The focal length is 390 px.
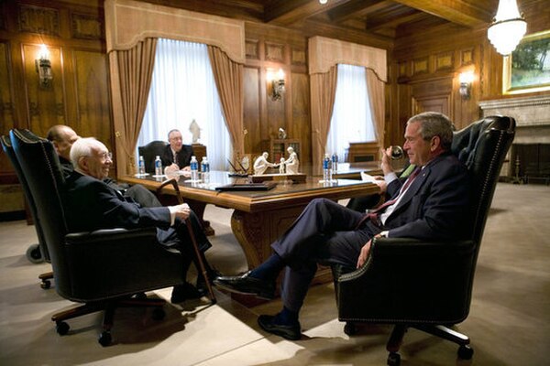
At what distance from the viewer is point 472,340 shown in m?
1.83

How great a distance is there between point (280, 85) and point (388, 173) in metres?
5.23

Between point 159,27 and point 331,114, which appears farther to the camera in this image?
point 331,114

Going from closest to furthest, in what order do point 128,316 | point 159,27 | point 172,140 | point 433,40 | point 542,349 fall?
point 542,349 < point 128,316 < point 172,140 < point 159,27 < point 433,40

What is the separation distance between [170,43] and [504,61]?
6.19 m

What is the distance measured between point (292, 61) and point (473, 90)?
12.4 ft

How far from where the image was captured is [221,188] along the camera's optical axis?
2.38m

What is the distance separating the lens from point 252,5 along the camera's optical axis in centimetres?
689

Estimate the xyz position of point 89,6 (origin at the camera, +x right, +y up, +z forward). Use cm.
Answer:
(-261, 249, 547)

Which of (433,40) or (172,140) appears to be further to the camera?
(433,40)

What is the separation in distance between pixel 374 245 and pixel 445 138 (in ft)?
2.09

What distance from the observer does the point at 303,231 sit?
6.11ft

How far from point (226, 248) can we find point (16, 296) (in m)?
1.64

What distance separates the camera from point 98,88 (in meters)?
5.63

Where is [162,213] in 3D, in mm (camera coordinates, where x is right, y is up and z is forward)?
(-577, -158, 1996)

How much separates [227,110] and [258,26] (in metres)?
1.73

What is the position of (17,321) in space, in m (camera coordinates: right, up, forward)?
(-1.44, -0.78, 2.17)

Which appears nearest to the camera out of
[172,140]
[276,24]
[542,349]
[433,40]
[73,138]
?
[542,349]

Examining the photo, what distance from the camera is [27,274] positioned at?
9.75 feet

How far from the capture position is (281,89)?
23.6 feet

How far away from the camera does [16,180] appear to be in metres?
5.21

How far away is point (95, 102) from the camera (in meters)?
5.63

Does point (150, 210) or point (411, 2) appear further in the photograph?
point (411, 2)
